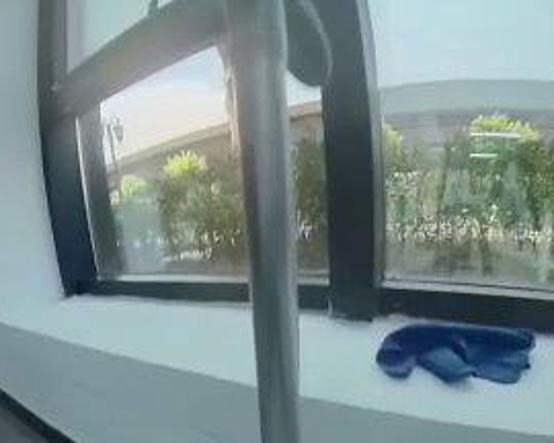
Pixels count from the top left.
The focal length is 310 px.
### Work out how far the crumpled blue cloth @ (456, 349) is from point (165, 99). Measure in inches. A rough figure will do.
around 33in

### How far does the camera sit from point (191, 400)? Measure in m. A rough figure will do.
around 0.35m

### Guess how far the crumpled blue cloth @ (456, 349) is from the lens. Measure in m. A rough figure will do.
around 0.35m

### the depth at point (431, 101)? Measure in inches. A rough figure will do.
around 22in

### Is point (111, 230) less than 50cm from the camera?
no

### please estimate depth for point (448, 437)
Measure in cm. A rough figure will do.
around 23cm

